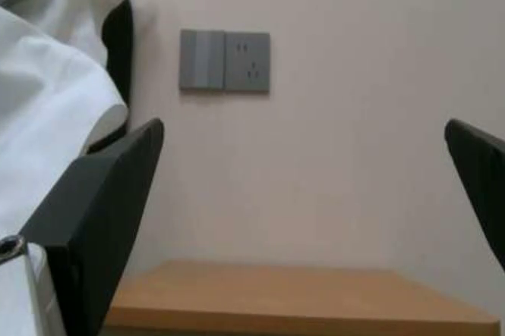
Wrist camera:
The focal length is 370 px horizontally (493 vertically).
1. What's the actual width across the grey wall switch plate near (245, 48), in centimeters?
Something like 8.8 centimeters.
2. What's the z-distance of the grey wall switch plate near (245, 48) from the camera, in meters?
0.737 meters, roughly.
